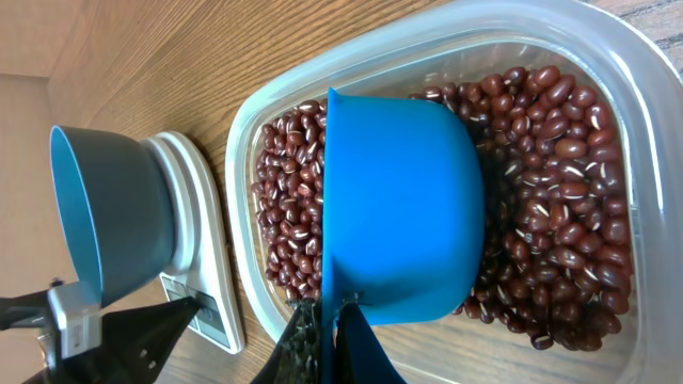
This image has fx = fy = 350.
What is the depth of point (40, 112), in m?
0.91
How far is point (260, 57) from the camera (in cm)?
25.2
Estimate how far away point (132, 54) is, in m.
0.43
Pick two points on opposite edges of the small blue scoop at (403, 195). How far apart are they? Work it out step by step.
True size ≈ 6.8 cm
Edge pixels: (402, 322), (405, 99)
Size in the image = √((405 - 402)² + (322 - 99)²) = 223 px
